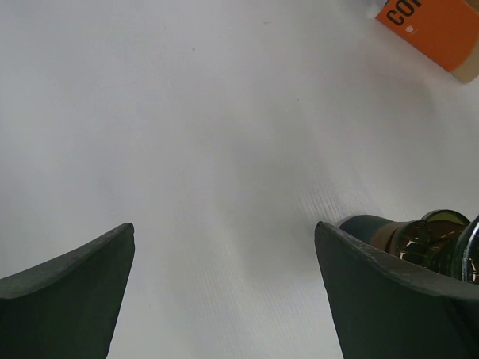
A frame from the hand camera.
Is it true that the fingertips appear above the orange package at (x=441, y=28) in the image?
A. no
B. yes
A

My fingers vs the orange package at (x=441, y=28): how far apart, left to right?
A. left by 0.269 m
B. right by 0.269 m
B

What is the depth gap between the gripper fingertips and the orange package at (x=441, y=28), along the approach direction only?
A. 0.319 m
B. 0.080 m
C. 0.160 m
A

